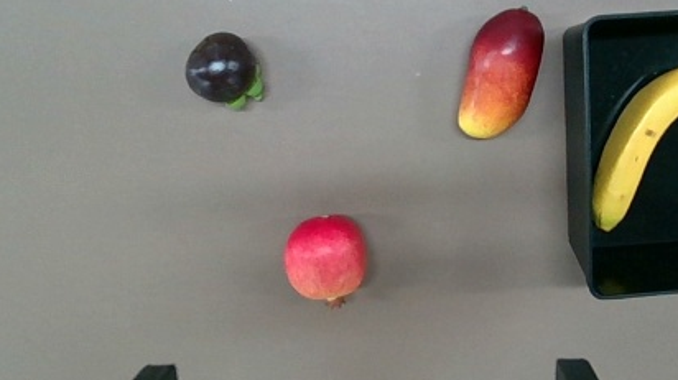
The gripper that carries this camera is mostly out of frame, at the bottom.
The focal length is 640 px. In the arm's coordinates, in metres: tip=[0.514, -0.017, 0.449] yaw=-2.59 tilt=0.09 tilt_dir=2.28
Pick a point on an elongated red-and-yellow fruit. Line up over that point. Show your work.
Elongated red-and-yellow fruit: pixel (510, 41)
Where the gripper would land: (394, 117)
Gap right in the image ≈ 0.103 m
Gap up in the image ≈ 0.073 m
Image right, in the arm's axes = (cos(yaw), sin(yaw)) = (cos(-2.59), sin(-2.59)) = (-0.852, -0.524)
Image up, in the arm's axes = (-sin(yaw), cos(yaw)) = (0.524, -0.852)
Move = gap right × image right + gap up × image up = 0.103 × (-0.852, -0.524) + 0.073 × (0.524, -0.852) = (-0.050, -0.116) m
Goal = tip + move = (0.514, -0.017) + (-0.050, -0.116) = (0.464, -0.133) m
Distance to move = √((-0.050)² + (-0.116)²) = 0.126 m
Lined up before the move (within 0.02 m)? 0.126 ≥ 0.02, so no
